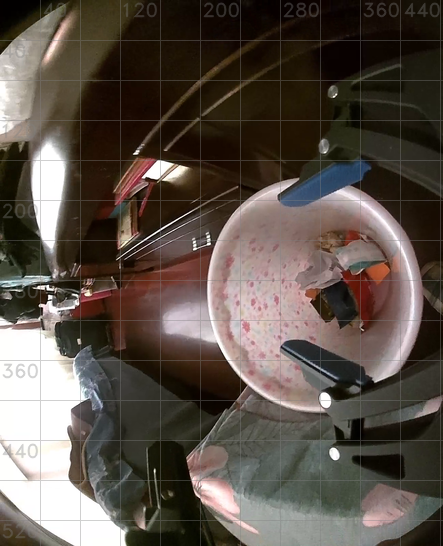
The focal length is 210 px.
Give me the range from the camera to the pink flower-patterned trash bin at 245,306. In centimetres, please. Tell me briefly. Maybe 27.6 cm.
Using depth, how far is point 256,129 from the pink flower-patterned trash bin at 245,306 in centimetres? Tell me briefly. Roughly 21.2 cm in a straight line.
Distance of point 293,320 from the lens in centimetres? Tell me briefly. 32.8 cm, roughly.
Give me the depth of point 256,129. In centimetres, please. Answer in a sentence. It's about 15.3 cm away.
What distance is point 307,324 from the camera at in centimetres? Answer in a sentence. It's 33.7 cm away.
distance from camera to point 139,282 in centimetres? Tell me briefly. Maybe 148.9 cm.
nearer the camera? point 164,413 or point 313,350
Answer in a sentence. The nearer one is point 313,350.
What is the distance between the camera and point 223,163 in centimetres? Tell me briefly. Somewhere near 20.9 cm.
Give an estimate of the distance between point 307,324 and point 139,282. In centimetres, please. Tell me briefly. Somewhere around 140.2 cm.
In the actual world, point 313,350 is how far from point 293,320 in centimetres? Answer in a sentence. That's roughly 25.4 cm.
